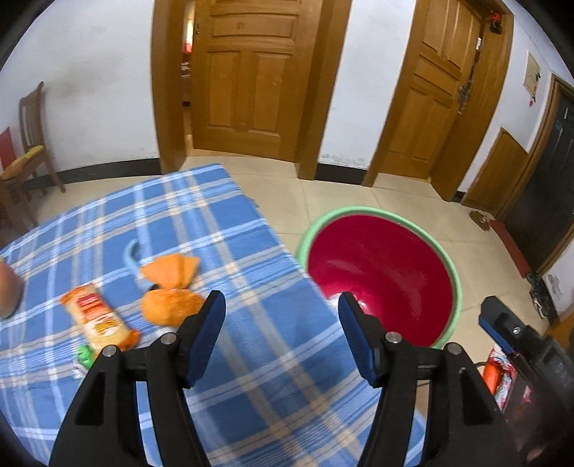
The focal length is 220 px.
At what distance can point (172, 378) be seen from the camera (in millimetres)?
53

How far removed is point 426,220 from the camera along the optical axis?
128.7 cm

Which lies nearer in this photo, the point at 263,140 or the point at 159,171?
the point at 159,171

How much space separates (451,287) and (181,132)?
1.523m

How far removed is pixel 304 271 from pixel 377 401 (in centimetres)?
14.8

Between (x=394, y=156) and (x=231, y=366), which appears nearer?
(x=231, y=366)

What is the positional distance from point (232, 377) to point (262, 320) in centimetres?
5.6

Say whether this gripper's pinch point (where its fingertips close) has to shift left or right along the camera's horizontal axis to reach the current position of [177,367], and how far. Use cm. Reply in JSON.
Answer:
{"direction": "left", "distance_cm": 3.7}

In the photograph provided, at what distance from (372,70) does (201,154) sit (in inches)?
49.57

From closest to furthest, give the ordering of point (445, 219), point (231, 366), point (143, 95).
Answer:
point (231, 366) < point (143, 95) < point (445, 219)

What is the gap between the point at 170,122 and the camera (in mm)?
1014

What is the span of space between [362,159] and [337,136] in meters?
0.245

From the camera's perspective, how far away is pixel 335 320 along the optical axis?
0.189m

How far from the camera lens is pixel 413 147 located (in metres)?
1.473

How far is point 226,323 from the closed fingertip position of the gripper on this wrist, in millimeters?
75

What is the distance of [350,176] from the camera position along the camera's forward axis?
4.474 ft

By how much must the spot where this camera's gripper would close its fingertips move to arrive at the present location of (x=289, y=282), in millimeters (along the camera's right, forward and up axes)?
(5, 80, -9)

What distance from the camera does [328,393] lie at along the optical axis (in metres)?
0.141

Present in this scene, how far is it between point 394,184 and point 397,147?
0.975ft

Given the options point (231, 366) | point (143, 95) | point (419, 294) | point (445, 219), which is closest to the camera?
point (231, 366)

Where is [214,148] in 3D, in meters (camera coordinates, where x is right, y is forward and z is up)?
(-0.507, 1.460, 0.645)

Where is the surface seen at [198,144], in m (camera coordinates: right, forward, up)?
(-0.632, 1.436, 0.685)

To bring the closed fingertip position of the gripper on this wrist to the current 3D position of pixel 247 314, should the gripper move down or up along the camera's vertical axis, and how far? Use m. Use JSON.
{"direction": "down", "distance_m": 0.032}

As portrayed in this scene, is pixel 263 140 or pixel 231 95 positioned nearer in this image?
pixel 231 95

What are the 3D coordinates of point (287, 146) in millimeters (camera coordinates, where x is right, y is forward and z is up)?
(23, 1398, 616)

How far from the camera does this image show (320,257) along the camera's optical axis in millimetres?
365

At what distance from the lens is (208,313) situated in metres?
0.092
